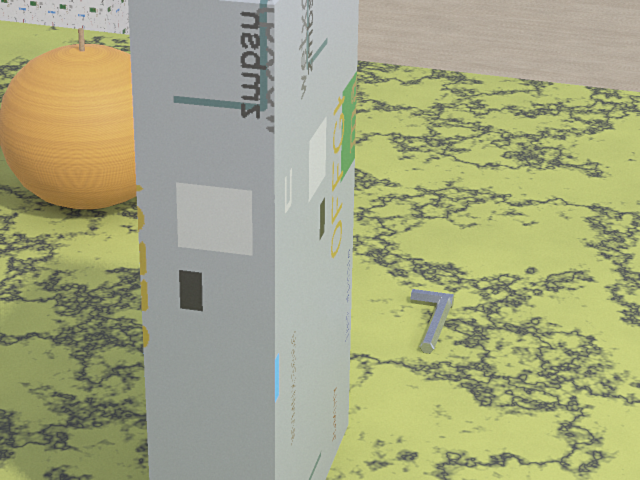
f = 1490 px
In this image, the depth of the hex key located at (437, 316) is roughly 59.0 cm.
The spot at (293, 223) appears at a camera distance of 40.8 cm.
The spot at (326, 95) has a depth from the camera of 43.0 cm.
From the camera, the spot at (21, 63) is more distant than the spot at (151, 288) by 46.8 cm.
